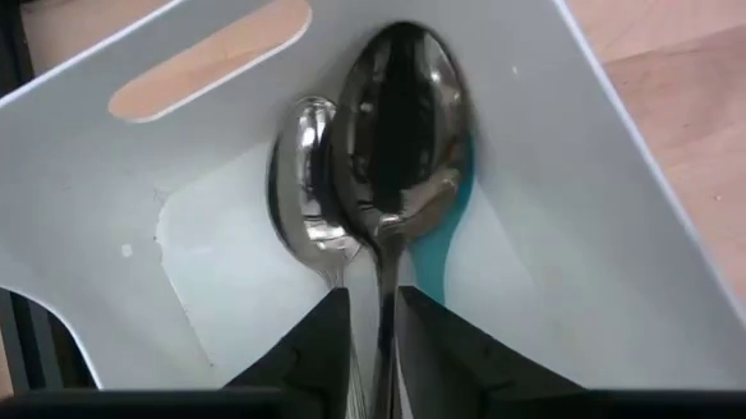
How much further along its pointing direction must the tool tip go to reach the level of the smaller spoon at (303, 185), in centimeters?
3.4 centimeters in the pointing direction.
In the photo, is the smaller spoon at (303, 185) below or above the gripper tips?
The smaller spoon at (303, 185) appears above the gripper tips in the photo.
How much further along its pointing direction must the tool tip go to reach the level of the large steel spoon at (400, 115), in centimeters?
3.5 centimeters in the pointing direction.
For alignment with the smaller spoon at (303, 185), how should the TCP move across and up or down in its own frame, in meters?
Shift 0.022 meters to the left and 0.024 meters up.
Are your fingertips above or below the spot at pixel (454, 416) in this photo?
In the photo, the fingertips are above the spot at pixel (454, 416).
